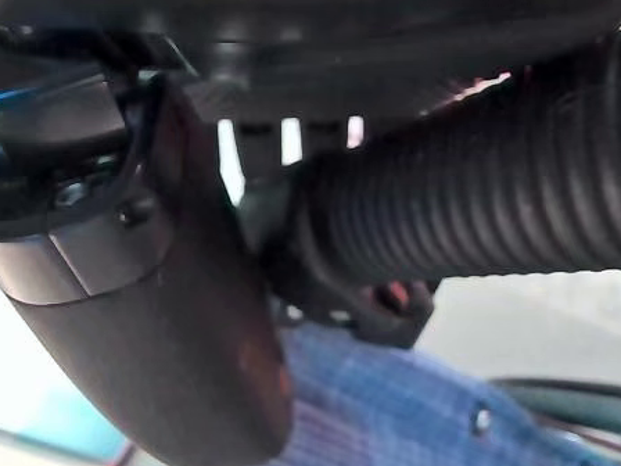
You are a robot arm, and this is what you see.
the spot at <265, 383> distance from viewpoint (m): 0.08
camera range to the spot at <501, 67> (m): 0.06
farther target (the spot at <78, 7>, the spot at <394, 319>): spot at <394, 319>
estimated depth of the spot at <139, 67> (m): 0.06
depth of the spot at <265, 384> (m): 0.08
